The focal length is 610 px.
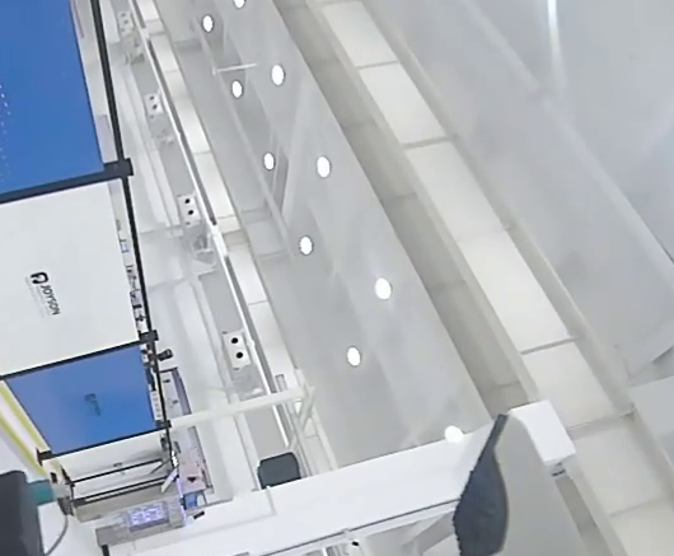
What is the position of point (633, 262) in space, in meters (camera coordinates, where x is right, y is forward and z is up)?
(2.277, 5.386, 0.087)

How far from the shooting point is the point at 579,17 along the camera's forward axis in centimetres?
542.4

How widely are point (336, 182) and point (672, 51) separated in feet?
11.754

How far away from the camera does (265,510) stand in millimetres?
5377

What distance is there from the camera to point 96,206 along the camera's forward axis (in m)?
2.633

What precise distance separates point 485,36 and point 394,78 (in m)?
1.098

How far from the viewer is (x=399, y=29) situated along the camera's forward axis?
23.490 feet

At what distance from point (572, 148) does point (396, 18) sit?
8.472 ft

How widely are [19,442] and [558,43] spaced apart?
5178 mm

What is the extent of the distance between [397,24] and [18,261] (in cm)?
554.3

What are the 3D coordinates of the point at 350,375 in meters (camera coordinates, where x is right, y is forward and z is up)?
(0.184, 7.556, -1.181)

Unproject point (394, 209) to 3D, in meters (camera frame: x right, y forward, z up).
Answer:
(0.589, 6.996, 0.708)

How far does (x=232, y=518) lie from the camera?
531.2 centimetres

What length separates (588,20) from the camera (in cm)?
535.8

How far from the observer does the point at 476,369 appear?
20.650 ft

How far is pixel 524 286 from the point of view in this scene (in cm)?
610.4

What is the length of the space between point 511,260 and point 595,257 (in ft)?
2.464

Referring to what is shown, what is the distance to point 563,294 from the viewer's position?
235.56 inches
